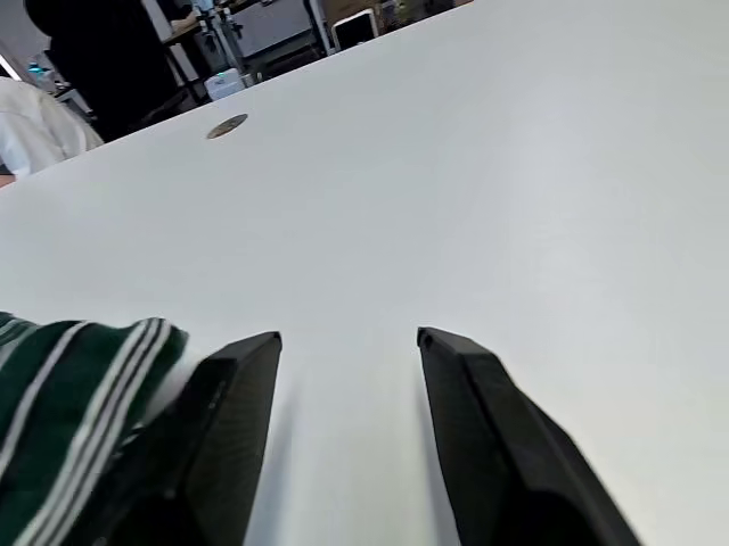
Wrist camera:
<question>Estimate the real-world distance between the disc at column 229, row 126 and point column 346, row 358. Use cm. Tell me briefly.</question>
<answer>It's about 40.1 cm.</answer>
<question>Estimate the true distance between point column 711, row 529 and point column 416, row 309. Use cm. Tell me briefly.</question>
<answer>Estimated: 10.4 cm.</answer>
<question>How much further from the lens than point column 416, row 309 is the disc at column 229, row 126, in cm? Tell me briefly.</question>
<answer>27.7 cm, approximately.</answer>
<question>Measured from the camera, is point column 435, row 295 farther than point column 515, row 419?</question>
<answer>yes</answer>
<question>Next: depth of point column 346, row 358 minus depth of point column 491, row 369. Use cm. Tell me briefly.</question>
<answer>About 6.8 cm further away.</answer>
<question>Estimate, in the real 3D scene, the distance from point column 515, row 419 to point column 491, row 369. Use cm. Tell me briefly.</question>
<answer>1.3 cm</answer>
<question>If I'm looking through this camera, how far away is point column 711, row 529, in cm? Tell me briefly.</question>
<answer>Close to 7.7 cm.</answer>
